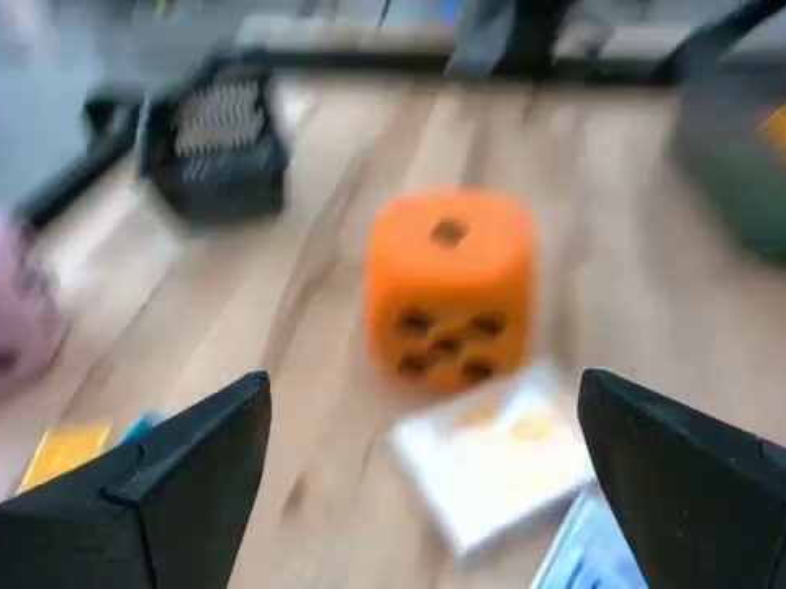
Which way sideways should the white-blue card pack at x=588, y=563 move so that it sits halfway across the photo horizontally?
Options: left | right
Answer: left
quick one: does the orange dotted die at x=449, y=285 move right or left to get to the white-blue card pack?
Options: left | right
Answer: right
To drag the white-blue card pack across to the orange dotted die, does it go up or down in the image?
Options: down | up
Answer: up
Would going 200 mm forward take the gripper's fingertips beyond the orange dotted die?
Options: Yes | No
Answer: Yes
